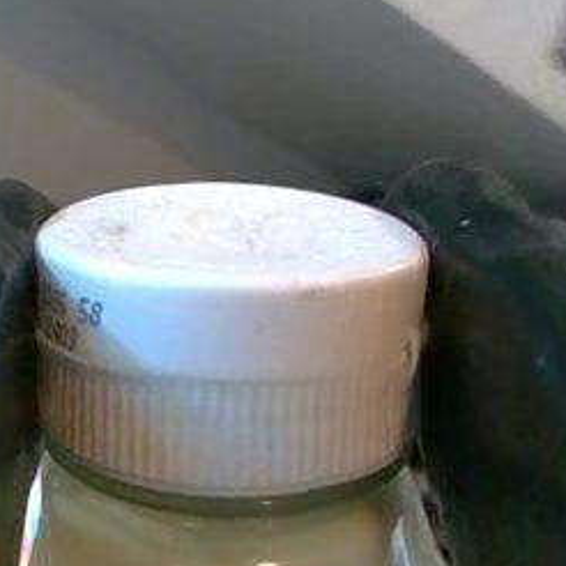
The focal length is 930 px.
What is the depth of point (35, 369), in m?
0.08
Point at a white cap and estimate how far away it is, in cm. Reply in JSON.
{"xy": [231, 325], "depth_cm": 6.9}
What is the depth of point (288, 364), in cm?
7.0
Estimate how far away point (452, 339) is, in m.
0.08
